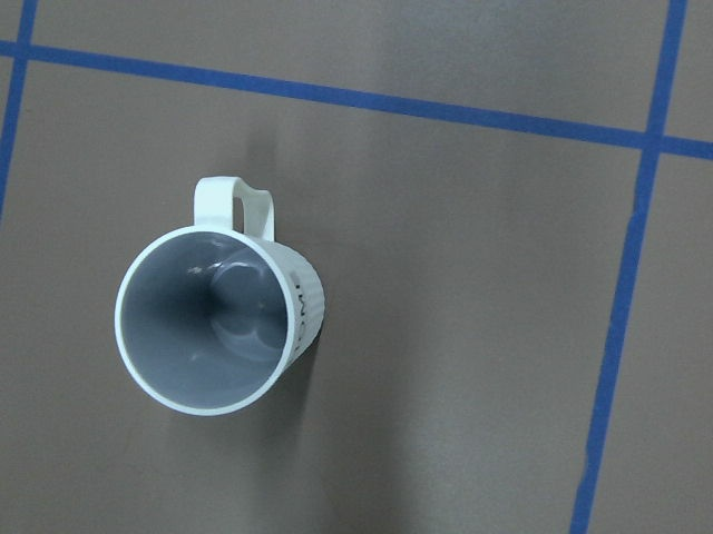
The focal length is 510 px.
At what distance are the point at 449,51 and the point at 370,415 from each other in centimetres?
22.7

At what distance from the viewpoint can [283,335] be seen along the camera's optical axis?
1.037 feet

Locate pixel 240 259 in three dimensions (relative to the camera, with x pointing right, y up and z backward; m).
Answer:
(-0.073, 0.003, -0.318)

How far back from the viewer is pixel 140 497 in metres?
0.33

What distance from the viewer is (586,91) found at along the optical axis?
11.89 inches

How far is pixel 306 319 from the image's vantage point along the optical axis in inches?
10.17

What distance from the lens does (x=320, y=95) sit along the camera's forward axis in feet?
1.04

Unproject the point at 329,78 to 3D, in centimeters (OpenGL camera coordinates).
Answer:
(-1.8, 11.5, -31.7)

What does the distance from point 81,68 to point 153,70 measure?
49 mm

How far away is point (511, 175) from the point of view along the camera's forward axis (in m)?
0.31

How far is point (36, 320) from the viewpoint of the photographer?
33.9 cm

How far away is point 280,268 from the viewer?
0.744 feet

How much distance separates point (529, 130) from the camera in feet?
1.00

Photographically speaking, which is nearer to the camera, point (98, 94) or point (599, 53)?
point (599, 53)

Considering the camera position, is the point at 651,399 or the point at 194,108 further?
the point at 194,108

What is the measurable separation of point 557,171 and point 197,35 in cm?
23.8

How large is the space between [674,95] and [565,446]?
0.706 ft

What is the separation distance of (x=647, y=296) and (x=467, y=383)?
11.6 cm

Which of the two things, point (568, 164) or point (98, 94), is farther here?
point (98, 94)

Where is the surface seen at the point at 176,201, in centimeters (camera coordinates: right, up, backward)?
(-11.6, 4.0, -32.8)

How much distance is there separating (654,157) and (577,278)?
8.3 cm
